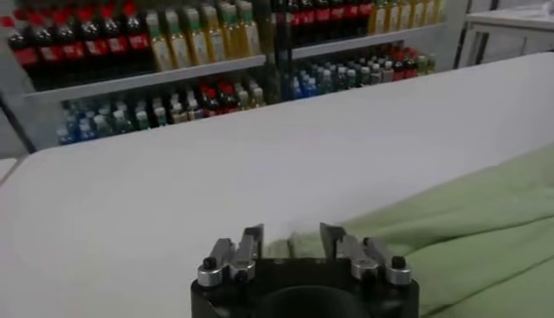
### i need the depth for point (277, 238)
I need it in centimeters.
29.4 cm.

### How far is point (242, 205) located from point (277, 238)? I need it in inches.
2.7 in.

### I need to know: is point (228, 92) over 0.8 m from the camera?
Yes.

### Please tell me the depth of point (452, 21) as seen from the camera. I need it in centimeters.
143.9 cm.

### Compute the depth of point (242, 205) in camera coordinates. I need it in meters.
0.340 m.

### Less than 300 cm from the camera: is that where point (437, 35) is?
Yes.

